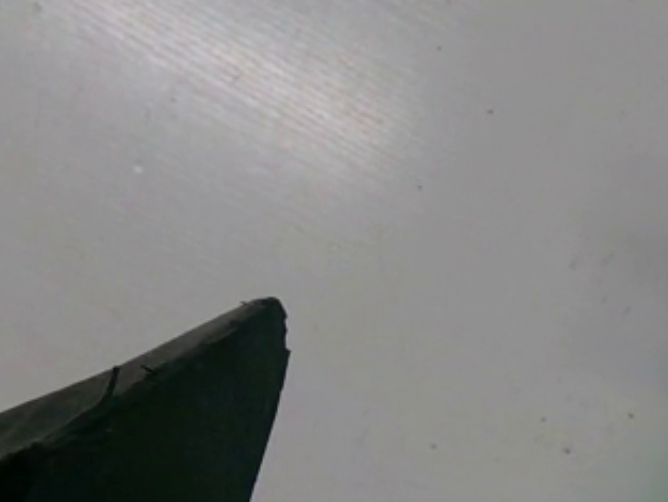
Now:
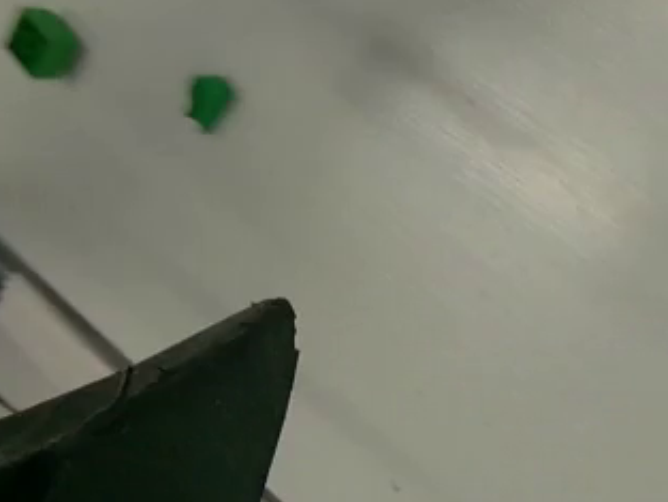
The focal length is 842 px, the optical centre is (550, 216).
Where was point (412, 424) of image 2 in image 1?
out of view
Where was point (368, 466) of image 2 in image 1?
out of view
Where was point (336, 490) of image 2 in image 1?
out of view
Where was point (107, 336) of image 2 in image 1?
out of view
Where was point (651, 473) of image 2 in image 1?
out of view
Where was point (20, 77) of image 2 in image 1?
out of view
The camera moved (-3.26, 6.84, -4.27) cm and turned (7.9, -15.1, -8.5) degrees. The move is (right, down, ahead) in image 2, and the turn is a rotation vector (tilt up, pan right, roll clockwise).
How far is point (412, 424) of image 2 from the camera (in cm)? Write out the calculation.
In image 1: out of view, so can't triangulate
Estimated depth ≈ 45.6 cm
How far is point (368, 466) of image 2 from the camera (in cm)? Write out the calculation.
In image 1: out of view, so can't triangulate
Estimated depth ≈ 47.3 cm
